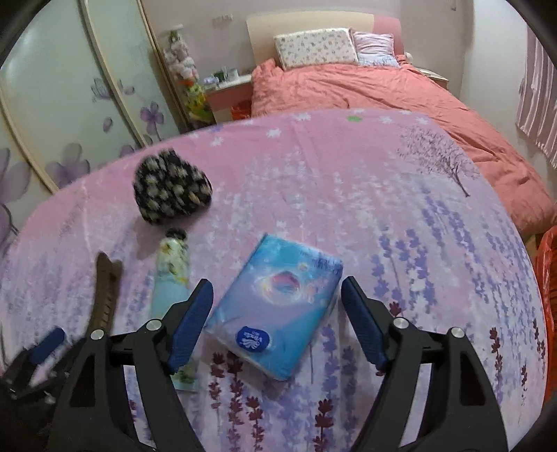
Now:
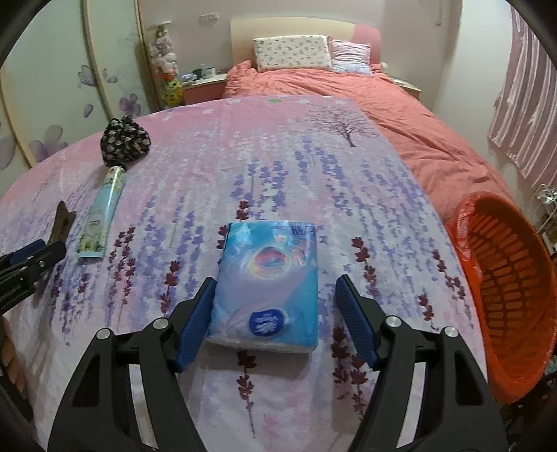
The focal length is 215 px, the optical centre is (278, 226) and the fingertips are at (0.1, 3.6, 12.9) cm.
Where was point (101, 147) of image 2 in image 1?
[137, 199]
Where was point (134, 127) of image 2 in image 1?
[185, 169]
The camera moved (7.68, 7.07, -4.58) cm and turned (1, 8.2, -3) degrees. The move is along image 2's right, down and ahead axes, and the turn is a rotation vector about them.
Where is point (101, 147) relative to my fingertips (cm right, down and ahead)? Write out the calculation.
Match in image 1: (137, 199)
Lens distortion: too large to triangulate
Depth ~ 18.1 cm
Right of the camera ~ -21.5 cm
Down from the camera ~ -9.5 cm
From the fingertips = (right, down, depth) - fingertips = (-21.5, -9.5, 18.1) - (0.1, 3.6, 12.9) = (-21.6, -13.1, 5.2) cm
Would closing now pinch that exact spot? no
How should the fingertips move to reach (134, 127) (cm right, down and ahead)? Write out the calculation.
Match in image 1: (185, 169)
Lens distortion: too large to triangulate
Depth ~ 19.7 cm
Right of the camera ~ -17.4 cm
Down from the camera ~ -12.0 cm
From the fingertips = (right, down, depth) - fingertips = (-17.4, -12.0, 19.7) - (0.1, 3.6, 12.9) = (-17.5, -15.6, 6.8) cm
Would closing now pinch that exact spot? no
